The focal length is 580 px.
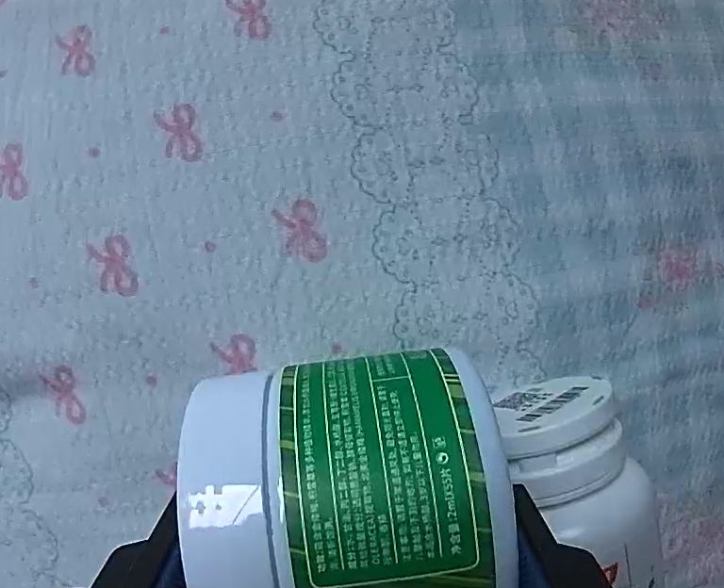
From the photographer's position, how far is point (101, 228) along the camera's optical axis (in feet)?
0.430

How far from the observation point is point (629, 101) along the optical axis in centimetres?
15.0

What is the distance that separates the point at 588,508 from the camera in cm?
10.8

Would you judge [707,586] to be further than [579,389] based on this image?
Yes

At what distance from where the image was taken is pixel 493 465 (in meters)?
0.084

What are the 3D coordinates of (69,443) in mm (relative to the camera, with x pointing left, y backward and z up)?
(74, -130, -36)

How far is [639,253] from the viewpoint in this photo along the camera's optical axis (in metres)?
0.150

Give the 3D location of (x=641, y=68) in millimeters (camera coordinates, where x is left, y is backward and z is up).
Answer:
(-83, -151, 69)

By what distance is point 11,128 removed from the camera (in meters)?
0.127

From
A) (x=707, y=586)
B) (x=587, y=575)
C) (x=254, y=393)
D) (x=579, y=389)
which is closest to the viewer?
(x=587, y=575)

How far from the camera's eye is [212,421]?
9.3cm

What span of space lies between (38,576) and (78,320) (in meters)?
0.073

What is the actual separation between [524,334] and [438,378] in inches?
2.20

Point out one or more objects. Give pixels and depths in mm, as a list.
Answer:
- green-labelled jar [354, 516]: 79 mm
- quilted bedspread [184, 82]: 134 mm

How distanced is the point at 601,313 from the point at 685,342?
32 millimetres

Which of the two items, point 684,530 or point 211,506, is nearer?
point 211,506

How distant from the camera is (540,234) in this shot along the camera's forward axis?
14.6 centimetres
